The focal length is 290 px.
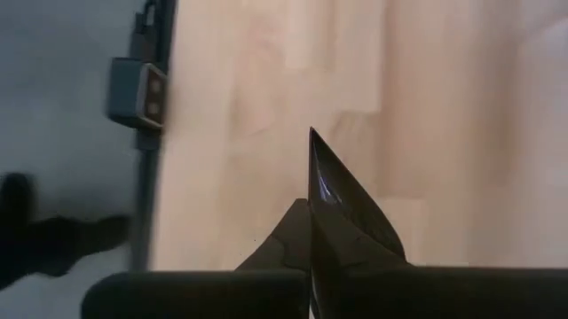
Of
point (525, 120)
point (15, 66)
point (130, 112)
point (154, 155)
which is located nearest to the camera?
point (130, 112)

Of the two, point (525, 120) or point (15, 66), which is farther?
point (15, 66)

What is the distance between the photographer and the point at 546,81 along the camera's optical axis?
0.920 feet

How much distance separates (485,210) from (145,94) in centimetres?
31.2

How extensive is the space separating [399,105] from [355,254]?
0.238 meters

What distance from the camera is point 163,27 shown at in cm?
25.8

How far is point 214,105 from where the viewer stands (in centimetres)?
25.9

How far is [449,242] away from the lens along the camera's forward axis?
0.864 ft

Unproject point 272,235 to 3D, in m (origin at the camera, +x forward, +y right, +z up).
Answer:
(0.073, -0.002, -0.019)

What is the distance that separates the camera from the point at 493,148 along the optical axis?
0.272 meters

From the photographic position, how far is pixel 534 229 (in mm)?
269

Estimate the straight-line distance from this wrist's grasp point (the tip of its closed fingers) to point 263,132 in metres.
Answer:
0.159

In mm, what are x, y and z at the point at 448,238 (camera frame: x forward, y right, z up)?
(264, 155, -72)

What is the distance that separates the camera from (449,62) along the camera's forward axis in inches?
10.85

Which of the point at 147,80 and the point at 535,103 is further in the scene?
the point at 535,103

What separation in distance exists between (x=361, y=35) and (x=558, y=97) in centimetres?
20.4

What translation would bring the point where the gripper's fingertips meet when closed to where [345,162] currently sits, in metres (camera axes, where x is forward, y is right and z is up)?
(0.154, 0.049, 0.018)

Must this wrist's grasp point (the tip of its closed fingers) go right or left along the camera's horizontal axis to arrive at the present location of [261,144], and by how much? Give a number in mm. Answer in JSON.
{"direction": "left", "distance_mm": 28}

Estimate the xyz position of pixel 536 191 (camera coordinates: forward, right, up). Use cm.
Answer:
(27.2, 24.4, -2.9)

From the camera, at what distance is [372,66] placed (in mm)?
270

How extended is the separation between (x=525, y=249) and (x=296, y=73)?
271 millimetres

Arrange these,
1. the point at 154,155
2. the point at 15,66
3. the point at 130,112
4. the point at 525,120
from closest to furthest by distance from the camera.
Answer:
1. the point at 130,112
2. the point at 154,155
3. the point at 525,120
4. the point at 15,66

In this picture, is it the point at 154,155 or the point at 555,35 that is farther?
the point at 555,35

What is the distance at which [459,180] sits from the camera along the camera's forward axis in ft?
0.879

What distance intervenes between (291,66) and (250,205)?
0.132m

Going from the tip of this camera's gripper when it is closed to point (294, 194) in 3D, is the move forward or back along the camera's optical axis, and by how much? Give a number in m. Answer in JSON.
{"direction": "forward", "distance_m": 0.149}

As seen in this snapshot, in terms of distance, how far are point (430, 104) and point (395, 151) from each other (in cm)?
5.8
